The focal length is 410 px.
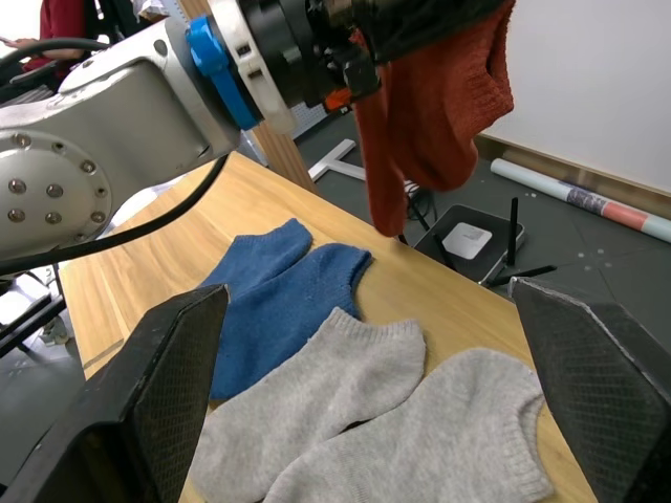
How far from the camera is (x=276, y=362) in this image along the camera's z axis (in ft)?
1.087

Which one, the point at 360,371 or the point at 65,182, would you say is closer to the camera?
the point at 65,182

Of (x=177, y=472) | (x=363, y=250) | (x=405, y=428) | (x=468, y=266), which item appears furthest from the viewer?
(x=468, y=266)

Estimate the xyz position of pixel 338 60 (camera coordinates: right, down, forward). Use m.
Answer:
(0.001, -0.077, 0.166)

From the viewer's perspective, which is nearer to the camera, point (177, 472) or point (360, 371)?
point (177, 472)

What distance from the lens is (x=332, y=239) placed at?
1.353 ft

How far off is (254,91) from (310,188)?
43.8 centimetres

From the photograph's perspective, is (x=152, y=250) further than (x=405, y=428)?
Yes

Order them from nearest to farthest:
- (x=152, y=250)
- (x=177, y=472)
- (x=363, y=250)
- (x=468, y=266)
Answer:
(x=177, y=472)
(x=363, y=250)
(x=152, y=250)
(x=468, y=266)

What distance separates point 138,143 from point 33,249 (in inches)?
2.59

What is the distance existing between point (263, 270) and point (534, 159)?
1.061 m

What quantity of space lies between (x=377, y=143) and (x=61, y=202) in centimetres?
18.7

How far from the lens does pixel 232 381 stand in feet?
1.081

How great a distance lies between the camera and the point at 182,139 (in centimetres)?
18.1

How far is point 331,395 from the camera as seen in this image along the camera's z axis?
293 mm

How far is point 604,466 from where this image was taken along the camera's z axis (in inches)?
2.72

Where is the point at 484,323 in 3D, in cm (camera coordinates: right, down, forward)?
(10.7, 5.3, 29.5)

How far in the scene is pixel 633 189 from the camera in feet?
3.314

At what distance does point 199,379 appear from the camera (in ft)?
0.265

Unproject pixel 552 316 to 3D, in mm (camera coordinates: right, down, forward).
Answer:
(45, 14, 85)

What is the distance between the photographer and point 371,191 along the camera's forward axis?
12.28 inches

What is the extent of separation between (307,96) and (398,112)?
0.301ft

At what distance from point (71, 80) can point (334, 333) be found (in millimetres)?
236
